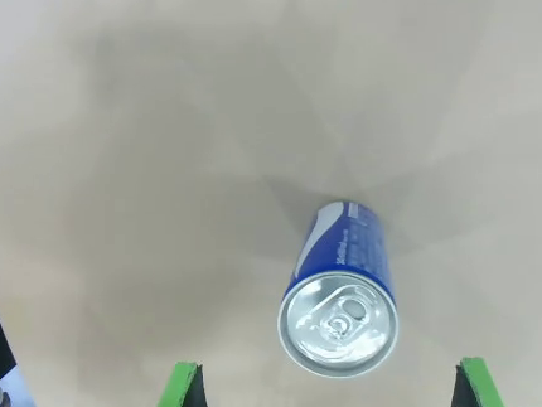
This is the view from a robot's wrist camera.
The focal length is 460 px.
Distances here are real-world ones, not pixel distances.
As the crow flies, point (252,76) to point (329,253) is 15 cm.
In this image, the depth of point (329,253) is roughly 20 cm.
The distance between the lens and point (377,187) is 30 cm.
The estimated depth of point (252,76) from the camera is 30 cm.
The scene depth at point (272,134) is 30 cm.
